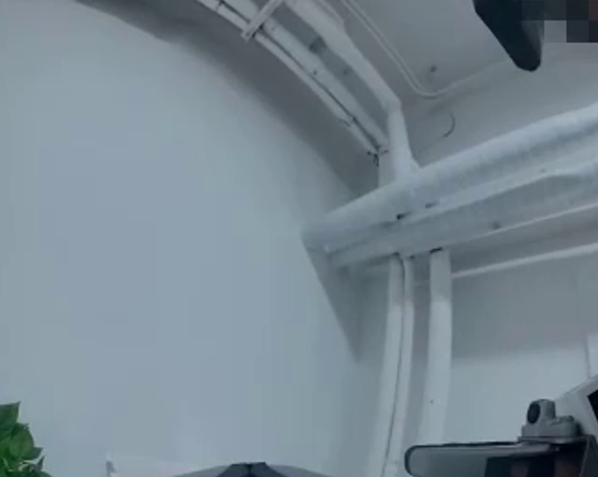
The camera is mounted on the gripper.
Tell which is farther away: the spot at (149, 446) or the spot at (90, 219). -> The spot at (90, 219).
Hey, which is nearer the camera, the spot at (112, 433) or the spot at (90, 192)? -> The spot at (112, 433).
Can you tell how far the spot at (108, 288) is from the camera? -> 69.5 centimeters.
